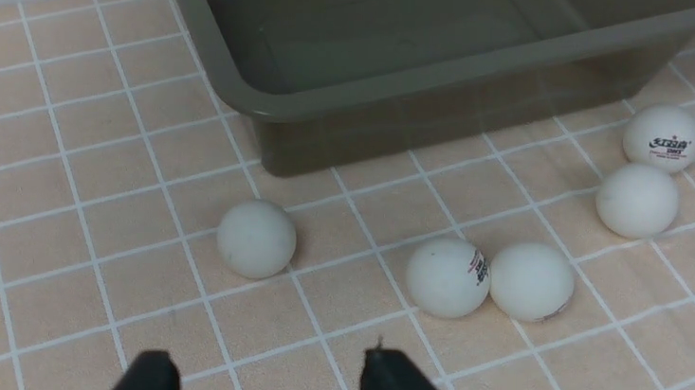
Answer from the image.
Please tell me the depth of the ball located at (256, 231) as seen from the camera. 417 mm
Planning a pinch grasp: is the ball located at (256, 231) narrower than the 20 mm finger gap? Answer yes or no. No
